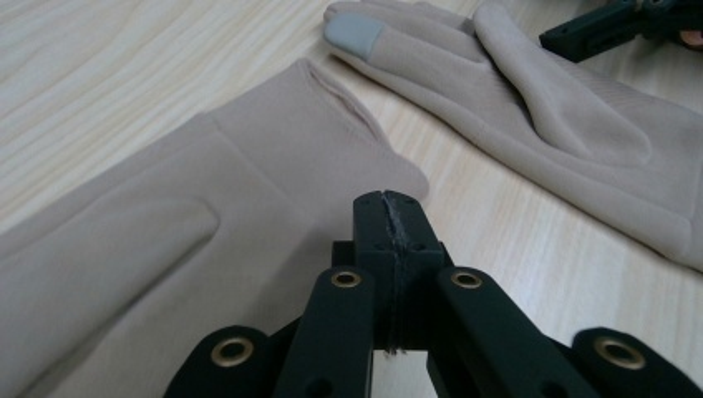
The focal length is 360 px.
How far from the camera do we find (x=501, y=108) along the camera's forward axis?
0.170 metres

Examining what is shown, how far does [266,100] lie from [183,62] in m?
0.047

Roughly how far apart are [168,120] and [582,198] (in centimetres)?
18.4

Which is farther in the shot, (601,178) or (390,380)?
(601,178)

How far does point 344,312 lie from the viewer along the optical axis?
0.063 meters

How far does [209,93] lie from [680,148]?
0.726 feet

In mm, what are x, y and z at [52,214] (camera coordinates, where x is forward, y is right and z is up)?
(130, -109, -6)

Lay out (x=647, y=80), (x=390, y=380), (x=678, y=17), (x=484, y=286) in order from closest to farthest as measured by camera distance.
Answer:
(x=484, y=286), (x=390, y=380), (x=678, y=17), (x=647, y=80)

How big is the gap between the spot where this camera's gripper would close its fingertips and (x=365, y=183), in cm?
4.2

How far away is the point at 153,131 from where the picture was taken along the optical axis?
0.499 feet

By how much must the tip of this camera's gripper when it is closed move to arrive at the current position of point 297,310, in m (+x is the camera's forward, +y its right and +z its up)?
(0.011, -0.028, -0.031)

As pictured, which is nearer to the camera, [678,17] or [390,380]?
[390,380]

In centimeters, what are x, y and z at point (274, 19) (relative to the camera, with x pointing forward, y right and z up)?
(19.8, -4.3, 10.0)

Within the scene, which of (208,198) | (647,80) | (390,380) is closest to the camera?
(390,380)

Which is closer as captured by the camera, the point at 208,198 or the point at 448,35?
the point at 208,198

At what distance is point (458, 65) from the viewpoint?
173mm

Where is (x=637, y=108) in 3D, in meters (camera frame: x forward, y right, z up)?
(0.173, 0.139, 0.044)

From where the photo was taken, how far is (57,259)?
123 millimetres

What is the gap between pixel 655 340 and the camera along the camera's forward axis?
133mm

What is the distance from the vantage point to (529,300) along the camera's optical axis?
135mm

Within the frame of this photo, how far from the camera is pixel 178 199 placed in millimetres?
138

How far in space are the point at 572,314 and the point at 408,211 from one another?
0.291ft

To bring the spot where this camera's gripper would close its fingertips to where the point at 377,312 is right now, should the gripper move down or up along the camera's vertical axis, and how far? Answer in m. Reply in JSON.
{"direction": "down", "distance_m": 0.018}

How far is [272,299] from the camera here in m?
0.125

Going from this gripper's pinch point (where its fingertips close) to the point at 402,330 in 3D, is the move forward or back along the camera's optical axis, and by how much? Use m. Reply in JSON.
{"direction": "back", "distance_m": 0.032}

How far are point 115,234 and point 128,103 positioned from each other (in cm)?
6.3

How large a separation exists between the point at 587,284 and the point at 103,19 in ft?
0.838
